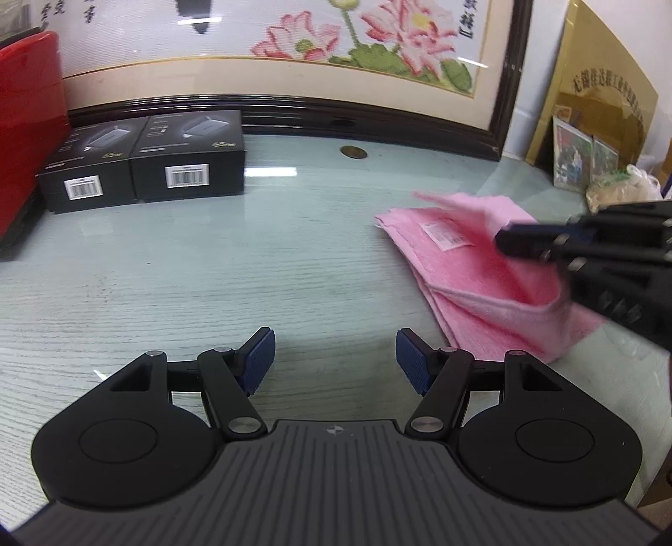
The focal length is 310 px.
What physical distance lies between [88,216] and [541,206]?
56.8 cm

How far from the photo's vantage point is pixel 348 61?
13.14 inches

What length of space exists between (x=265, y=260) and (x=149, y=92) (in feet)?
0.878

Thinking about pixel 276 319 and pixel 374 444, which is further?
pixel 276 319

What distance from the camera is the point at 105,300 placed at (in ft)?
0.544

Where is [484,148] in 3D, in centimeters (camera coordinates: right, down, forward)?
(23.6, -17.6, 44.4)

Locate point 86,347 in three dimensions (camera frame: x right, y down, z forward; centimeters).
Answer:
(-15.3, 5.4, 14.0)

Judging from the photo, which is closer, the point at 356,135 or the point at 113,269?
the point at 113,269

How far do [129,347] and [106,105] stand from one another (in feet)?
1.013

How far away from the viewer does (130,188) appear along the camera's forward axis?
0.721 ft

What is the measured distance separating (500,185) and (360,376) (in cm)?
37.1

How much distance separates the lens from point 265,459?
1.93 inches

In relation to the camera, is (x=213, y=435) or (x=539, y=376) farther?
(x=539, y=376)

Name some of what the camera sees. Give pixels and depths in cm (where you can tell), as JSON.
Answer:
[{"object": "gold plaque", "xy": [605, 105]}, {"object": "plastic bag", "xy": [622, 187]}, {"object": "coin", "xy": [353, 152], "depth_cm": 37.2}, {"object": "pale green glass-topped counter", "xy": [177, 269]}]

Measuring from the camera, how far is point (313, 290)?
0.213 m

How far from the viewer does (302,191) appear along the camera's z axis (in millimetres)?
292

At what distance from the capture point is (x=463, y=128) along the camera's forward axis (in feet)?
1.371

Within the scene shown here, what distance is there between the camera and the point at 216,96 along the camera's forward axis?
313 mm
